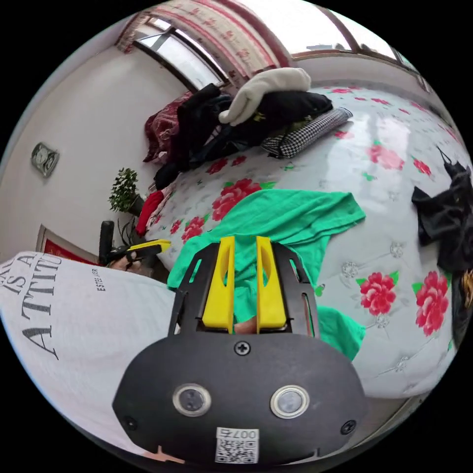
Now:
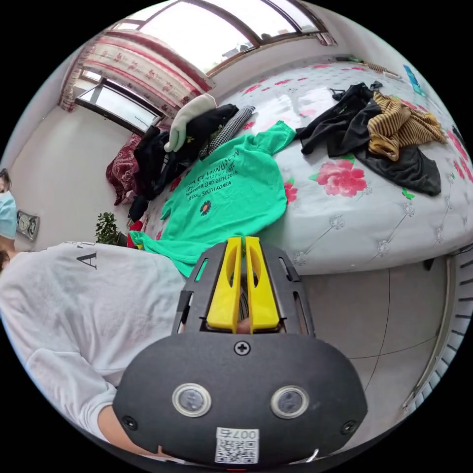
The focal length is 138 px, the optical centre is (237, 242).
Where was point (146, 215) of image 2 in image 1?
[171, 188]
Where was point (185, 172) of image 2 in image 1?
[234, 156]
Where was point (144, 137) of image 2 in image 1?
[197, 94]
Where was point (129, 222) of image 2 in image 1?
[152, 185]
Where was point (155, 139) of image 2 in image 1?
[210, 101]
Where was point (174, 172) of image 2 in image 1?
[220, 150]
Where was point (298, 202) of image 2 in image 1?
[389, 320]
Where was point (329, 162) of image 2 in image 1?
[436, 274]
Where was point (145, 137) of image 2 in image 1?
[198, 95]
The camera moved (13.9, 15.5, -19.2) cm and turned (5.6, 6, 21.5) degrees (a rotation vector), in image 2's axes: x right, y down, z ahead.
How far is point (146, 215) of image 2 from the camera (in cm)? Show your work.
Same point in image 1: (171, 188)
Lens distortion: too large to triangulate
Depth by eye: about 112.0 cm
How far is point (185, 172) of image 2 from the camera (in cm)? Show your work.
Same point in image 1: (234, 156)
Lens distortion: too large to triangulate
Depth by eye: about 89.7 cm
